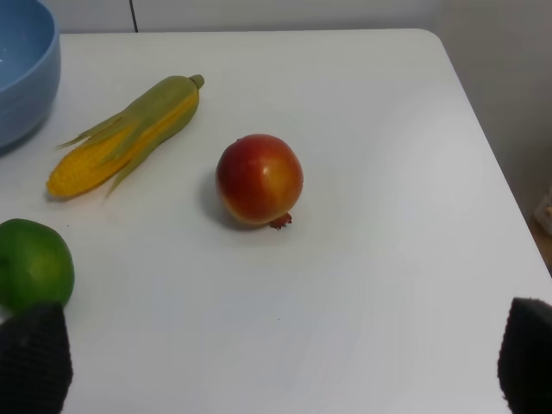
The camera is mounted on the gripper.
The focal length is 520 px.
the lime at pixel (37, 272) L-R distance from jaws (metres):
0.171 left
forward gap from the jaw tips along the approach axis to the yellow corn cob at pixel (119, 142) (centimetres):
37.2
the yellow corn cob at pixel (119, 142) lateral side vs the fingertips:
left
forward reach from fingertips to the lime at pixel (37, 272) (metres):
0.228
